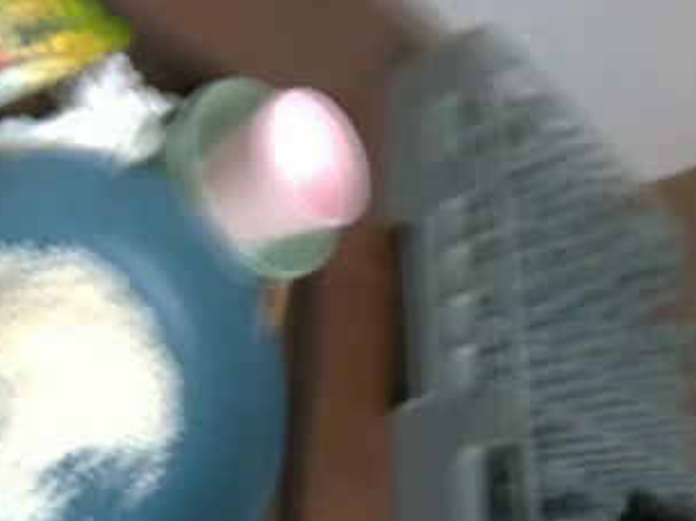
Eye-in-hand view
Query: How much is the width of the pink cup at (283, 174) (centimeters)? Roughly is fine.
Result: I'd estimate 9cm.
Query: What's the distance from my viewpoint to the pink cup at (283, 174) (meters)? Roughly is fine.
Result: Looks like 0.38m.
